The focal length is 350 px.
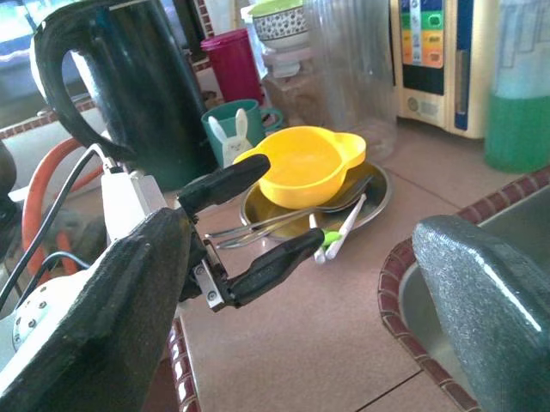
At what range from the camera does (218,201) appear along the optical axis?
245 millimetres

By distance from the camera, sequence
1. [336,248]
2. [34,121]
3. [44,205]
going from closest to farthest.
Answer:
[336,248] → [44,205] → [34,121]

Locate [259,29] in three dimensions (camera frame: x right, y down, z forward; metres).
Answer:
(-0.021, -0.236, 0.469)

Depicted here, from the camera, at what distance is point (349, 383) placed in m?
0.228

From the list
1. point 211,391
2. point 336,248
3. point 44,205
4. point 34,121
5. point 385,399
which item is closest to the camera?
point 385,399

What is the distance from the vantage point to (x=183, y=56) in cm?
49.8

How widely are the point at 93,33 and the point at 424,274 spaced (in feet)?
1.550

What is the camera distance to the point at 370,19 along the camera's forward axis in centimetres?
36.7

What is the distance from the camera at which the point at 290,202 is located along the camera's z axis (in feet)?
1.173

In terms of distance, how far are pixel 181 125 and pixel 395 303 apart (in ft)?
1.245

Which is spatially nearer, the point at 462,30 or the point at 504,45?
the point at 504,45

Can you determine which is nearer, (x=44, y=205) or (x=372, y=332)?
(x=372, y=332)

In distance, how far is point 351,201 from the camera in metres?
0.367

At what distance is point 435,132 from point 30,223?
20.58 inches

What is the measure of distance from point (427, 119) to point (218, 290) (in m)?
0.368

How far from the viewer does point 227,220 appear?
1.402ft

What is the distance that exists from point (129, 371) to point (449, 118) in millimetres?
445

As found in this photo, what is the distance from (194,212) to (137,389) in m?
0.181

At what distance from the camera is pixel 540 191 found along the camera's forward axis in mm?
351

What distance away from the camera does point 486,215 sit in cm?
33.5

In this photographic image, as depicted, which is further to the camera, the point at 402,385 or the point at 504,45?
the point at 504,45

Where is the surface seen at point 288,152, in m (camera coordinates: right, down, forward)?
(0.016, -0.060, 0.420)

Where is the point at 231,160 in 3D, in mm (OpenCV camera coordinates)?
(-61, -57, 483)
